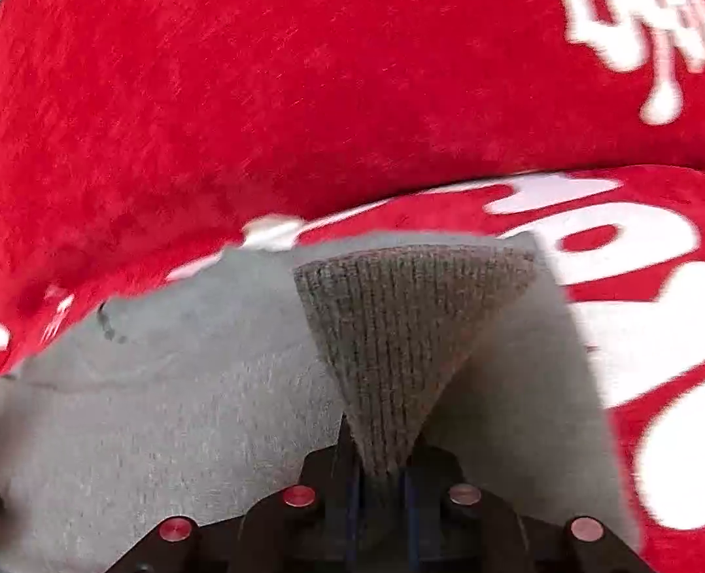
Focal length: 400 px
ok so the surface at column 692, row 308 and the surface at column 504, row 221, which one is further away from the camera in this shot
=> The surface at column 504, row 221.
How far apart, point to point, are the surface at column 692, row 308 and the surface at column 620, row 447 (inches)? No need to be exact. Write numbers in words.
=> Four inches.
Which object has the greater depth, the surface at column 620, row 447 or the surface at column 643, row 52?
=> The surface at column 643, row 52.
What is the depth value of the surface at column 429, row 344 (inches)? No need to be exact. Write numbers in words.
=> Four inches.
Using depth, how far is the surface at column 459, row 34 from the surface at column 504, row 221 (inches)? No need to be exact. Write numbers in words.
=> Five inches.
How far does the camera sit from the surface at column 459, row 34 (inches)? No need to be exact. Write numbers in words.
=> Seven inches.
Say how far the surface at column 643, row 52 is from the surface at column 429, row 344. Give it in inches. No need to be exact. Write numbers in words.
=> Nine inches.
